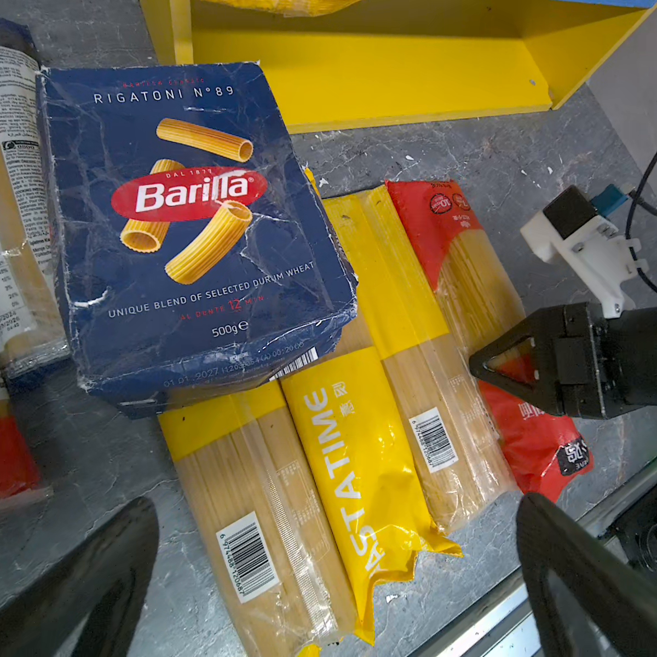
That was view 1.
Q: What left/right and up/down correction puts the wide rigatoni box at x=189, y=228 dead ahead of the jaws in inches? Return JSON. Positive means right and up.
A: {"right_in": -3.3, "up_in": 1.3}
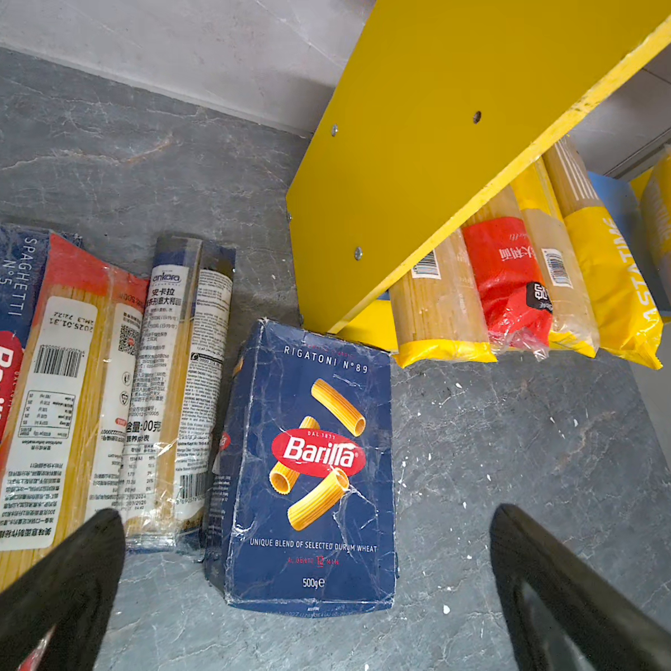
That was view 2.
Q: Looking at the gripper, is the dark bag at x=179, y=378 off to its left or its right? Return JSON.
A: {"value": "left"}
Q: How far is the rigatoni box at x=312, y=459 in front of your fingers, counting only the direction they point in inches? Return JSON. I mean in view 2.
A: {"value_in": 6.1}
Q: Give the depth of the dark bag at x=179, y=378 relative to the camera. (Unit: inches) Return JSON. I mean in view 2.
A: {"value_in": 12.8}
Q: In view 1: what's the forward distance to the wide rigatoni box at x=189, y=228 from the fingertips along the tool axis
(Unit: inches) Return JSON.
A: {"value_in": 5.9}
